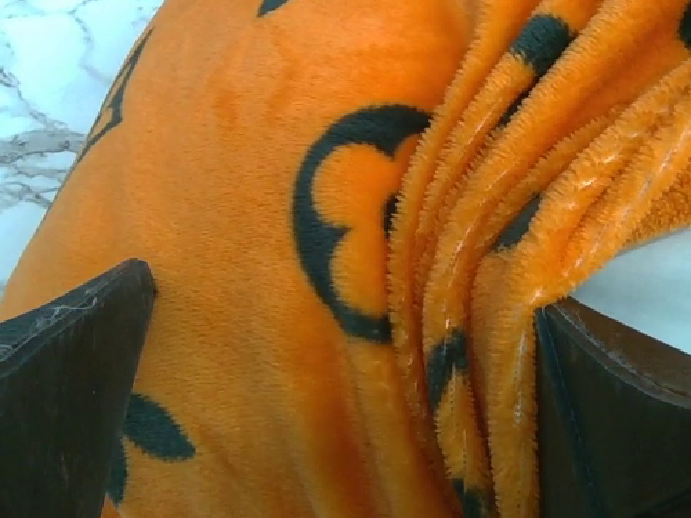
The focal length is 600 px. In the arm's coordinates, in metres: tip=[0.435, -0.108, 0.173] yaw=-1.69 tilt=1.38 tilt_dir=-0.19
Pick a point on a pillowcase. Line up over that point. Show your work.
Pillowcase: pixel (307, 136)
Spot straight below the gripper: (317, 272)
Error right in the image ≈ -0.010 m
Error up in the image ≈ 0.024 m
Image right, in the arm's axes = (cos(yaw), sin(yaw)) = (cos(-1.69), sin(-1.69)) = (-0.119, -0.993)
Image up, in the arm's axes = (-sin(yaw), cos(yaw)) = (0.993, -0.119)
Move = error right × image right + error up × image up = -0.010 × (-0.119, -0.993) + 0.024 × (0.993, -0.119) = (0.025, 0.007) m
Goal = tip + move = (0.435, -0.108) + (0.025, 0.007) = (0.460, -0.101) m
Distance to move = √(0.025² + 0.007²) = 0.026 m
Lined up already (within 0.02 m)? 0.026 ≥ 0.02, so no
